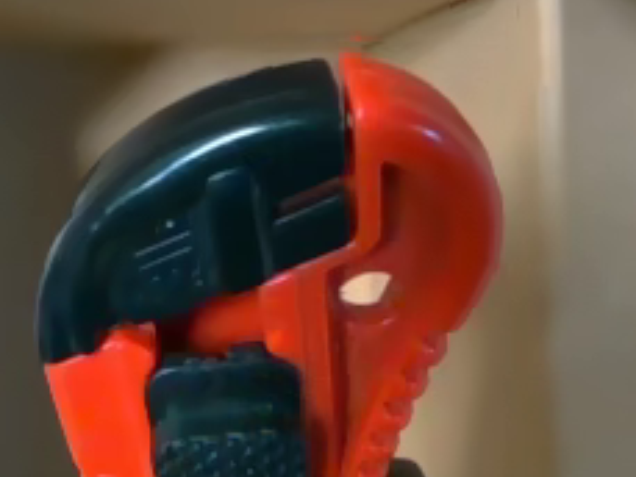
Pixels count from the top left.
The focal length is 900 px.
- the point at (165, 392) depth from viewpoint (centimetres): 8
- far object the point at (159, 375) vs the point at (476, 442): point at (476, 442)
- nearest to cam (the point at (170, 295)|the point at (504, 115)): point at (170, 295)
